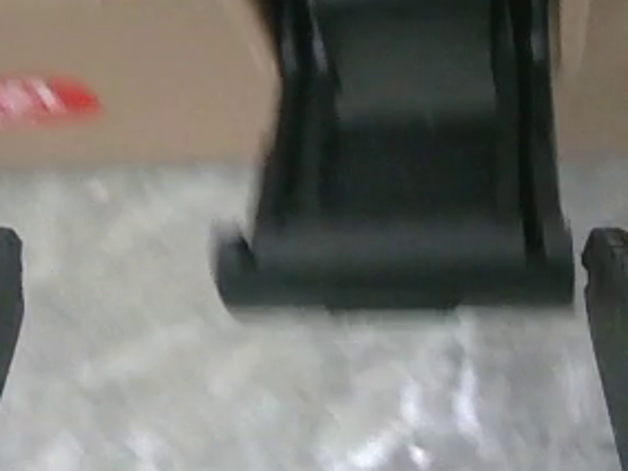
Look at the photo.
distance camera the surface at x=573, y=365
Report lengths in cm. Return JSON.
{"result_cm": 27.7}
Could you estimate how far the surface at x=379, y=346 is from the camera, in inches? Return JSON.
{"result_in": 11.4}
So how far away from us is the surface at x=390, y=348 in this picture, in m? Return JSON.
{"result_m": 0.289}
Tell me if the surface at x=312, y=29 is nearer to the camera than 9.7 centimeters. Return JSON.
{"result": false}
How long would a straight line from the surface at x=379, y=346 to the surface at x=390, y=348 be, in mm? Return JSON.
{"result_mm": 3}
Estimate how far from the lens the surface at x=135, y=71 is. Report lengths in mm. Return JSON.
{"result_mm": 237}
